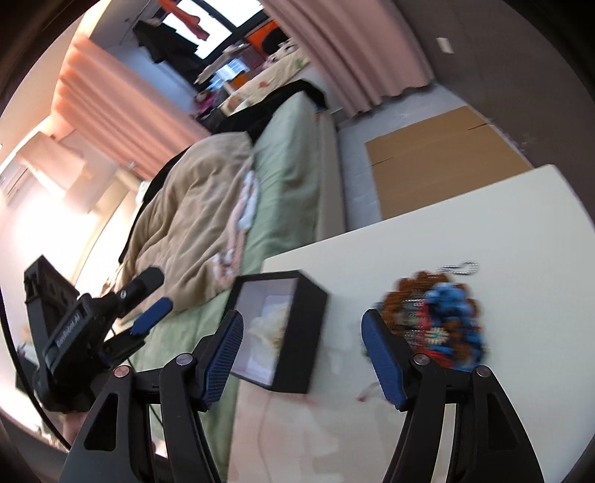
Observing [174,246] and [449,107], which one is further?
[449,107]

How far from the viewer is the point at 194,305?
401 mm

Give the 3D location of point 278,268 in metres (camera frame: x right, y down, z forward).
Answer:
(-0.032, 0.017, 0.328)

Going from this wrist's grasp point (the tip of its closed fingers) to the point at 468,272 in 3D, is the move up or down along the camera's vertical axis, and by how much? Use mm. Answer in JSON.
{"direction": "up", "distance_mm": 22}

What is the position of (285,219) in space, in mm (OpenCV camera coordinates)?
(-32, -76, 471)

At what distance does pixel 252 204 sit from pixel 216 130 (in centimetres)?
83.5

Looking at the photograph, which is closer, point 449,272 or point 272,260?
point 449,272

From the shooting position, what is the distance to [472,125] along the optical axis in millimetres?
711

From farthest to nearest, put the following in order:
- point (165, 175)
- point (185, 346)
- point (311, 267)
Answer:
point (165, 175) > point (185, 346) > point (311, 267)

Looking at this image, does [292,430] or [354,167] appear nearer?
[292,430]

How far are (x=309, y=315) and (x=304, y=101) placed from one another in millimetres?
1051

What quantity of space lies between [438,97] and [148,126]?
215.6 cm

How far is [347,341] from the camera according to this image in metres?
0.208

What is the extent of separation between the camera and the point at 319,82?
1.156 m

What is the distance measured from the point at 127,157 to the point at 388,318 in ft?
8.078

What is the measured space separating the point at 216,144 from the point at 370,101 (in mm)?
1155

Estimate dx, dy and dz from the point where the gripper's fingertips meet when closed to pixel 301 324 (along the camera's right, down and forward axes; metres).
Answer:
(0.000, 0.026, 0.074)

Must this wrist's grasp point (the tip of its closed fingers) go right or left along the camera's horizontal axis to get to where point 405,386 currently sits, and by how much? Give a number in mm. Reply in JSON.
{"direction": "right", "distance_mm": 34}

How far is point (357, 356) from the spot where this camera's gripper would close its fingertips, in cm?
9.9

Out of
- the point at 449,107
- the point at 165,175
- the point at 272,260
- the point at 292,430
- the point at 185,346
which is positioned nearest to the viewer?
the point at 292,430

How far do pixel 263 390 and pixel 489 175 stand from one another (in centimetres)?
92.3

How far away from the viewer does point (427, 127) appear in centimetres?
89.4

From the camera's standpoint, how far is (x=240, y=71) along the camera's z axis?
1693mm

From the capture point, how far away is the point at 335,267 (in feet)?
0.870

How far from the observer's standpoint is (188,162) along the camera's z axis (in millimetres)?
594

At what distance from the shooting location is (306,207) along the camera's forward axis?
0.571 m

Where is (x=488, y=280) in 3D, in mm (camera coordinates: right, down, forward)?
(161, 21, 148)
